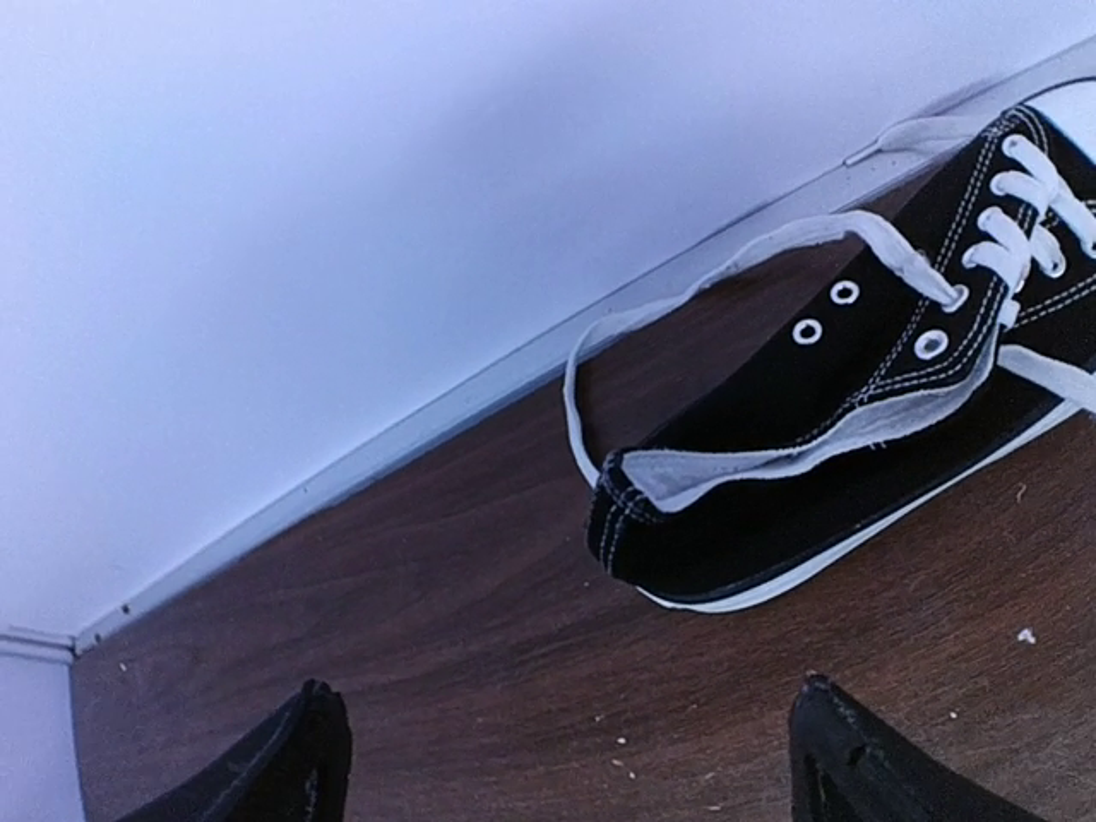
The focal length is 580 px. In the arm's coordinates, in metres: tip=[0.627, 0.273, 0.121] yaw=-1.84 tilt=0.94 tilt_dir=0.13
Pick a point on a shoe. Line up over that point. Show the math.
Shoe: pixel (946, 350)
Where the gripper would land: (710, 683)
Offset right in the image ≈ 0.086 m
Offset up in the image ≈ 0.076 m
Image right, in the arm's axes = (cos(yaw), sin(yaw)) = (cos(-1.84), sin(-1.84)) = (-0.266, -0.964)
Image up, in the arm's axes = (-sin(yaw), cos(yaw)) = (0.964, -0.266)
Move = offset right × image right + offset up × image up = 0.086 × (-0.266, -0.964) + 0.076 × (0.964, -0.266) = (0.050, -0.103) m
Target = tip + move = (0.627, 0.273) + (0.050, -0.103) = (0.677, 0.170) m
Length of the move = √(0.050² + (-0.103)²) = 0.114 m
Already lined up (within 0.02 m)? 0.114 ≥ 0.02, so no
